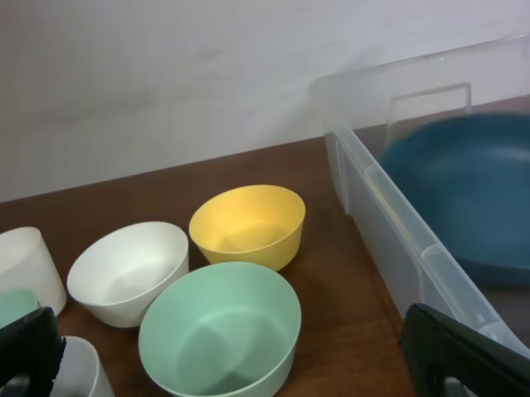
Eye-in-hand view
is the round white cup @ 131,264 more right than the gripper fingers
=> nope
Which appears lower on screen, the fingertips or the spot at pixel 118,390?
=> the spot at pixel 118,390
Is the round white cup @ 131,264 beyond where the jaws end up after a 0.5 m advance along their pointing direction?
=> nope
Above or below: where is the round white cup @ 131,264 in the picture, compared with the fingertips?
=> above
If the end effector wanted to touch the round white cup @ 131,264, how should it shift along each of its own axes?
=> left 0.113 m, down 0.165 m, forward 0.250 m
